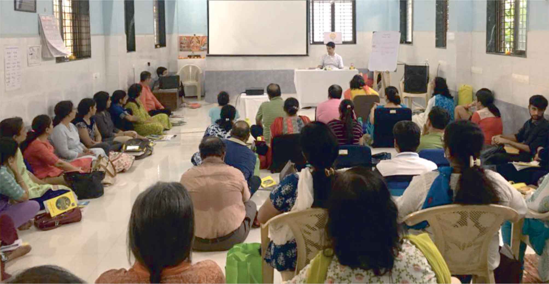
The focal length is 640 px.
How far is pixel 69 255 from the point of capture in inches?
180

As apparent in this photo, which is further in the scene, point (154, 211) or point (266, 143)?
point (266, 143)

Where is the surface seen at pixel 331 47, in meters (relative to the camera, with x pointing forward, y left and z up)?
(12.61, -1.12, 1.86)

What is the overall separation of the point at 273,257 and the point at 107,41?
7430mm

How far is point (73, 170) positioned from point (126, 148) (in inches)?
77.3

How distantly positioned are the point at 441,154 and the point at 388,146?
11.5ft

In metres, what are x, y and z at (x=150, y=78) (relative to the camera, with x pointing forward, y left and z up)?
(10.83, 2.10, 1.08)

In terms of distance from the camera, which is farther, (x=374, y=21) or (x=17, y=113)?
(x=374, y=21)

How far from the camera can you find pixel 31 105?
258 inches

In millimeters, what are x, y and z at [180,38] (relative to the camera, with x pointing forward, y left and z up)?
(14984, 2199, 2432)

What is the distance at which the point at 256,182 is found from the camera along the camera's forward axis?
5.83m

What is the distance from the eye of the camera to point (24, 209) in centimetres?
484

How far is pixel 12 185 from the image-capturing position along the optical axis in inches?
185

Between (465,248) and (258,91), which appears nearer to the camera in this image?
(465,248)

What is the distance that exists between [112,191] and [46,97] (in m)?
1.47

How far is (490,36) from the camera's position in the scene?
351 inches

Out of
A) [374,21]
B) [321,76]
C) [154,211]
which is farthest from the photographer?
[374,21]

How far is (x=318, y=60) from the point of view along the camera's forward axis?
47.5ft

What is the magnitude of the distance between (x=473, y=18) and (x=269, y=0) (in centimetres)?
483

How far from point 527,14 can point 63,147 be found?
18.0 ft

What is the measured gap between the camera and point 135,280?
82.0 inches

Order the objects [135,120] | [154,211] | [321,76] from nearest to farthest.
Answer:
[154,211], [135,120], [321,76]

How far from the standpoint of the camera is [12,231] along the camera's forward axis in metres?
4.41
